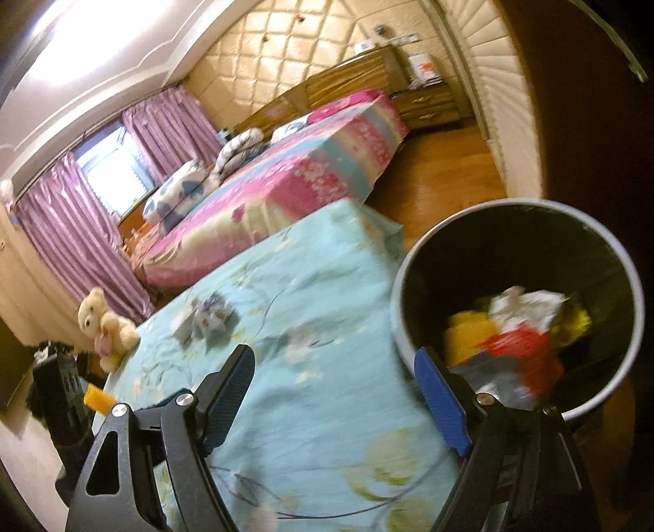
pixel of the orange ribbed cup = orange ribbed cup not visible
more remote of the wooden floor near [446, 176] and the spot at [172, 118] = the spot at [172, 118]
